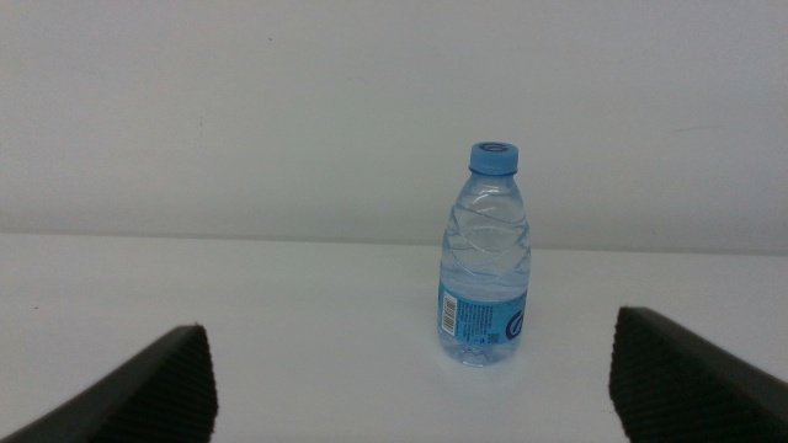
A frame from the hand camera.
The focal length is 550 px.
The bottle on the left side of the tool? -> no
how far ahead of the gripper tips is the bottle along its axis
Answer in m. Digits only. -> 0.239
